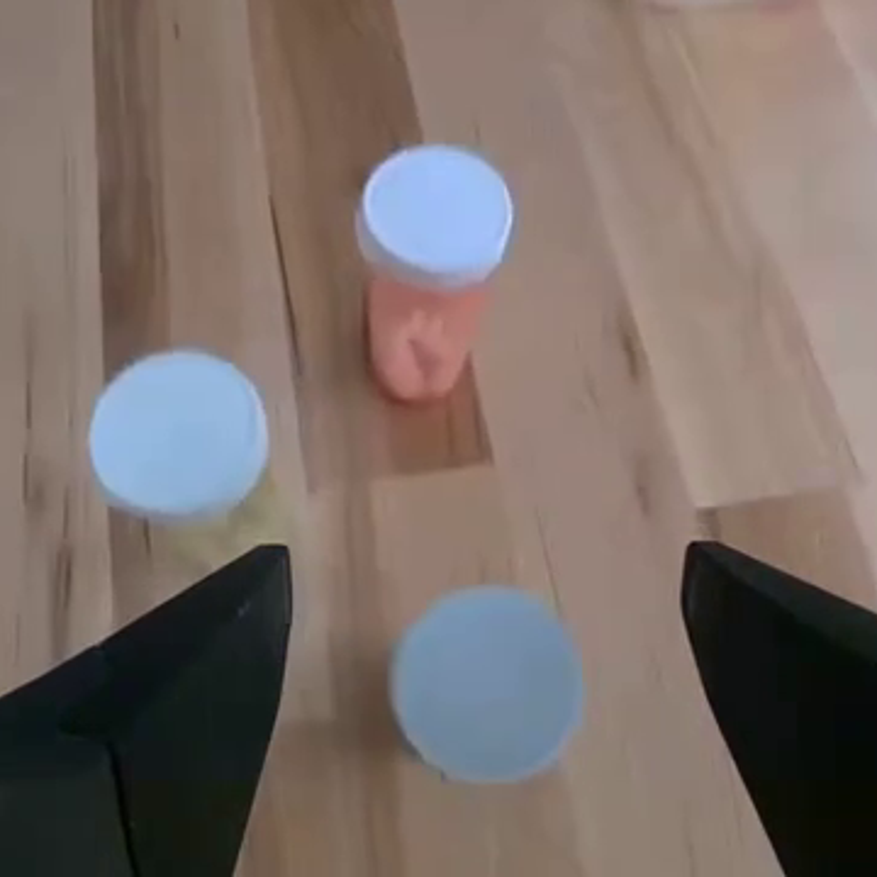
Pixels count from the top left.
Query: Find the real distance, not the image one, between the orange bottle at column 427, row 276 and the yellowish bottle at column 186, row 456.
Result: 4.9 cm.
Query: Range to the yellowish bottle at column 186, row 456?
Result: 11.5 cm.
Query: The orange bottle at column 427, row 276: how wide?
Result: 2.3 cm.
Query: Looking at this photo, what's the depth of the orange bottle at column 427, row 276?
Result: 13.1 cm.
